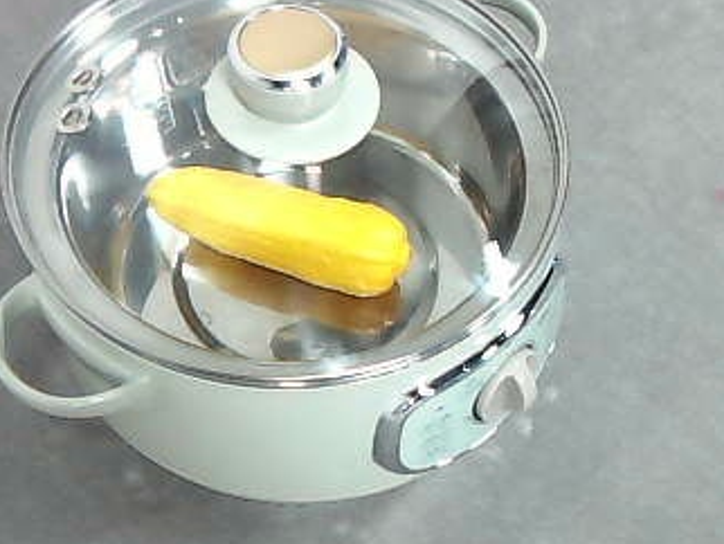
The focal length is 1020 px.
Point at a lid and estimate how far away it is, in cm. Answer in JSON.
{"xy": [329, 73], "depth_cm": 39.4}
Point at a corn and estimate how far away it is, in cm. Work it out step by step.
Location: (340, 243)
Edge pixels: (146, 192), (407, 261)
Apparent size = √((407 - 146)² + (261 - 192)²) = 270 px
True size ≈ 12.9 cm
Depth = focal length · true size / apparent size = 1020 · 12.9 / 270 = 48.7 cm
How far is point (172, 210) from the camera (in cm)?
47.5
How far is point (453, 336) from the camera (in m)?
0.408
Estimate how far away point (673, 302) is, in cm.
58.3
